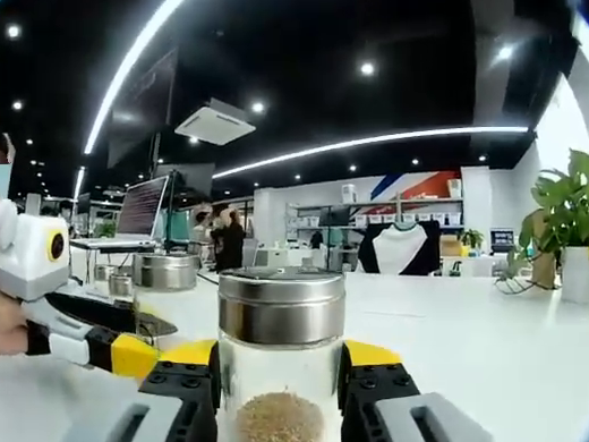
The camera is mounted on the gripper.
Query: Tell me the distance between the camera and the point at column 129, row 246.
(1) 63.0 cm
(2) 28.9 cm
Result: 1
Query: Tell me the distance between the camera and the point at column 278, row 49.
(1) 218.7 cm
(2) 370.1 cm
(3) 129.3 cm
Result: 1
Query: Find the distance between the point at column 390, row 245 and the camera.
(1) 53.1 cm
(2) 114.7 cm
Result: 2
Query: Say how far the point at column 129, row 246 is from the point at column 179, row 220.
(1) 133.2 cm
(2) 91.6 cm
Result: 1
Query: Which is closer: the point at column 261, row 363, the point at column 179, row 220?
(1) the point at column 179, row 220
(2) the point at column 261, row 363
Result: 2
Query: Work out how much farther the point at column 314, row 70 lies from the camera than the point at column 108, row 328 does.
(1) 164.6 cm
(2) 238.8 cm
Result: 2
Query: In the actual world, the point at column 314, row 70 is how far from the point at column 108, row 328?
(1) 311.8 cm
(2) 188.7 cm
Result: 1
Query: Any idea how far the point at column 390, row 245 is from the point at column 278, row 49?
(1) 156.9 cm
(2) 238.8 cm
Result: 2
